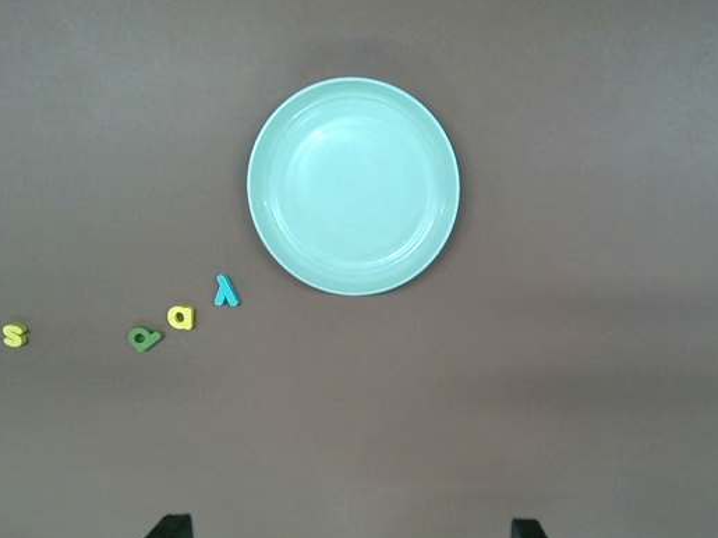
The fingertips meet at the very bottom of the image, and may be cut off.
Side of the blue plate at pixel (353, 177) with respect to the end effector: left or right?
left

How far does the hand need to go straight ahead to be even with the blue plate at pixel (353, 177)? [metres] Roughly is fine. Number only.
0.38

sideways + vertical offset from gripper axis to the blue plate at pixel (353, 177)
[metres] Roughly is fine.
0.02 left, then 0.17 up

